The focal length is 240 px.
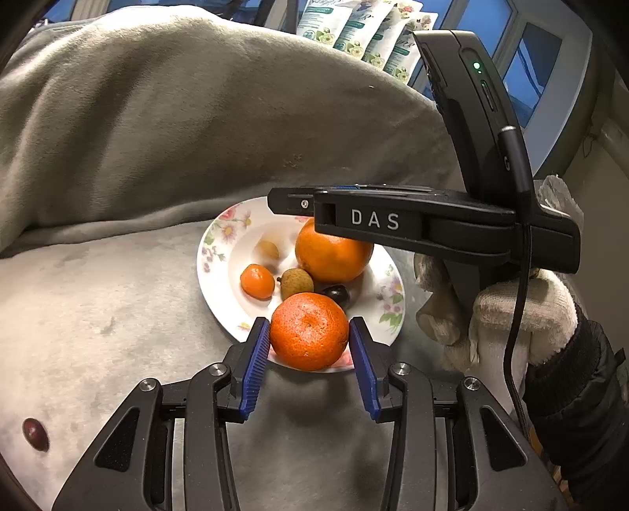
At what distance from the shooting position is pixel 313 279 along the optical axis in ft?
0.639

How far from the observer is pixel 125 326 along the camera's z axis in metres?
0.132

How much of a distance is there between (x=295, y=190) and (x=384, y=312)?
123mm

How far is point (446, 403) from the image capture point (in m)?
0.062

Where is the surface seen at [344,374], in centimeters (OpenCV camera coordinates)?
(2.6, 8.6, 16.7)

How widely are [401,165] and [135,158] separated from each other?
1.078ft

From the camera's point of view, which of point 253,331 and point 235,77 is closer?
point 253,331

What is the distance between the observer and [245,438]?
116 mm

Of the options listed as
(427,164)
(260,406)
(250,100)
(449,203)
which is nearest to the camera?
(449,203)

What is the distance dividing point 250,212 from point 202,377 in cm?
17.2

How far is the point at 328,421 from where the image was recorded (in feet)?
0.456

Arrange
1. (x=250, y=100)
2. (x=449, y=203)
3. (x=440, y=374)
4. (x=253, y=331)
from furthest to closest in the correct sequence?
1. (x=440, y=374)
2. (x=250, y=100)
3. (x=253, y=331)
4. (x=449, y=203)

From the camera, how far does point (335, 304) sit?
0.398 feet

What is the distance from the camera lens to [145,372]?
0.393 ft

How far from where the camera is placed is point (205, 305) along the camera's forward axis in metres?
0.170

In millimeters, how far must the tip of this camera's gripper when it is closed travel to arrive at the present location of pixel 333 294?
61

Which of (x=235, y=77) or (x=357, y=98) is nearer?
(x=235, y=77)

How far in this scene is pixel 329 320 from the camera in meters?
0.110

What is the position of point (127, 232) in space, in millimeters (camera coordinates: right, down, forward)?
(-178, -28, 186)

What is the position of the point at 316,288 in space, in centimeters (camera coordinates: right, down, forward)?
(0.5, 2.2, 19.8)

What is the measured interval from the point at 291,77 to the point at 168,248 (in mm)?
184

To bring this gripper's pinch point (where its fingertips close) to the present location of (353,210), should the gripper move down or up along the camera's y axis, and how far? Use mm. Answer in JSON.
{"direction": "up", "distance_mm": 53}

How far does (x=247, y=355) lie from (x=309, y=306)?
3.9 cm

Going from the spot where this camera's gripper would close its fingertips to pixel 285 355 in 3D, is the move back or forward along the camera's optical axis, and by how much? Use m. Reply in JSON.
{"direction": "back", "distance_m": 0.024}

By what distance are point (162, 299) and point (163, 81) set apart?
16.8 cm

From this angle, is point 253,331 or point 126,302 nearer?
point 253,331

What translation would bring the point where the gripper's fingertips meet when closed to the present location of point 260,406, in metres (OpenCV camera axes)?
(-0.032, 0.060, 0.004)
